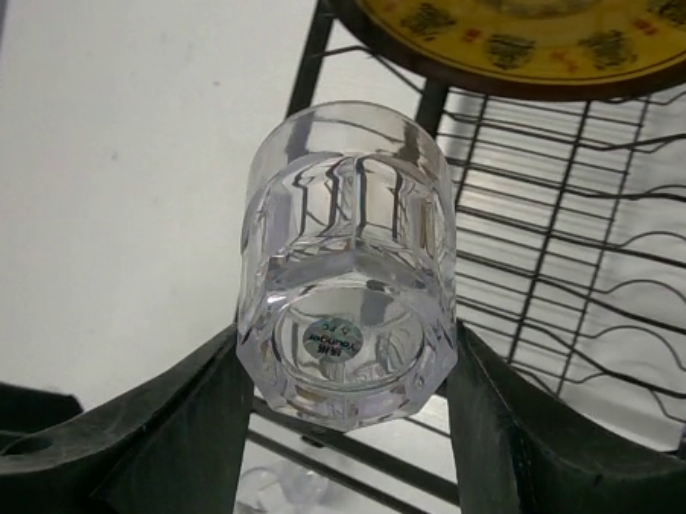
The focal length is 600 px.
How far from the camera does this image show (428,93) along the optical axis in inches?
17.92

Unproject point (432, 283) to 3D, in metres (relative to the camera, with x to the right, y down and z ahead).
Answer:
(0.020, 0.006, 0.131)

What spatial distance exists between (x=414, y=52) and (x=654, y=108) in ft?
0.789

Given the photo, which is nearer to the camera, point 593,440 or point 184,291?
point 593,440

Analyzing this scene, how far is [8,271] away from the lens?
0.750m

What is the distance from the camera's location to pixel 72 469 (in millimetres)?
65

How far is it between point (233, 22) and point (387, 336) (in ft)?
1.816

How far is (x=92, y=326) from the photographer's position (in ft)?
2.248

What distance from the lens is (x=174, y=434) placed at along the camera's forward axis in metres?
0.094

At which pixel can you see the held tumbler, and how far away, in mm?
[347, 269], 123 mm

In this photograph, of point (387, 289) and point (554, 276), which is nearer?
point (387, 289)

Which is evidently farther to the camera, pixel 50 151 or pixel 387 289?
pixel 50 151

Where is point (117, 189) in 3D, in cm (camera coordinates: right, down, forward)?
(-24.9, -7.5, 67.3)

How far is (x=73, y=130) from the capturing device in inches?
27.77

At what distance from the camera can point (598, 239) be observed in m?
0.435

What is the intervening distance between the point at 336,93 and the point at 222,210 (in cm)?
16.5

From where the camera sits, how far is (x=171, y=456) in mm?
92

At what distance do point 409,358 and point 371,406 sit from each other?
16 millimetres
